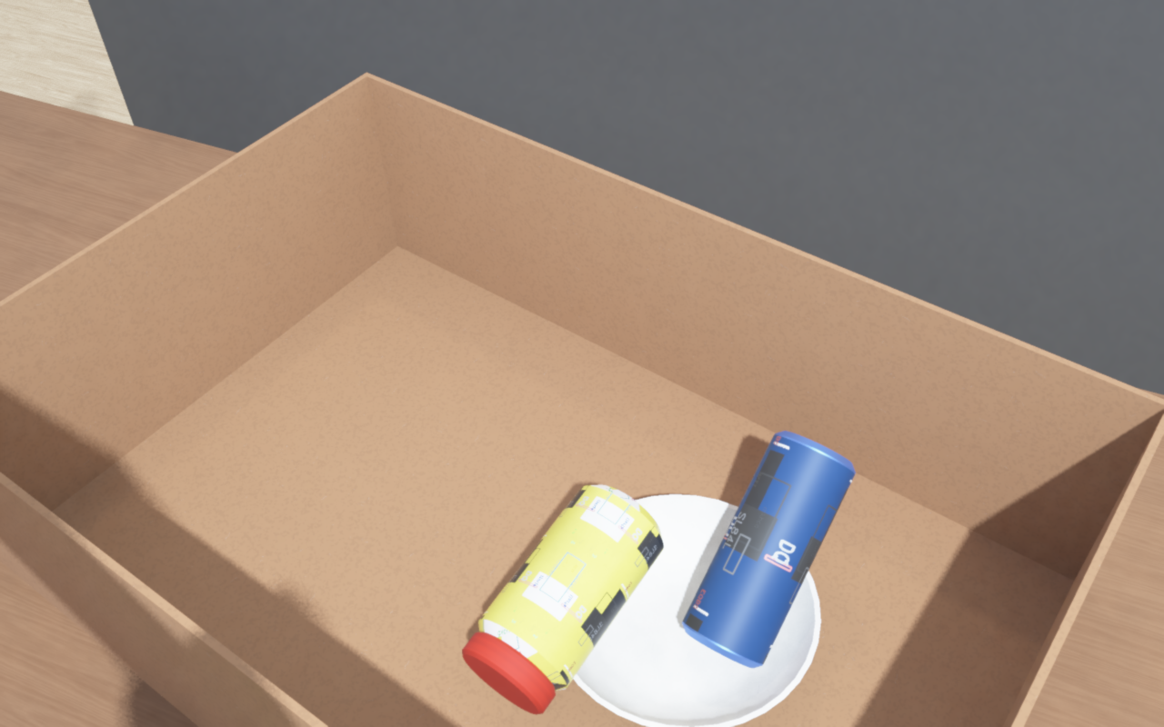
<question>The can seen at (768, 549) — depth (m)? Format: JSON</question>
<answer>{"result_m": 0.631}</answer>
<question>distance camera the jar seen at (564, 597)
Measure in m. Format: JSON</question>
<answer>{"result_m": 0.594}</answer>
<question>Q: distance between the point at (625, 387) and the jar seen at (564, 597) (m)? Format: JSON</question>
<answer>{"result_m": 0.268}</answer>
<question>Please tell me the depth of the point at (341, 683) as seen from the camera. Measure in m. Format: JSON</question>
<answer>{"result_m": 0.668}</answer>
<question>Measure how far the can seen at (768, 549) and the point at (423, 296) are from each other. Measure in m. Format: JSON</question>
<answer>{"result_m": 0.403}</answer>
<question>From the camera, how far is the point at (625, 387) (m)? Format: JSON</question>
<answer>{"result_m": 0.835}</answer>
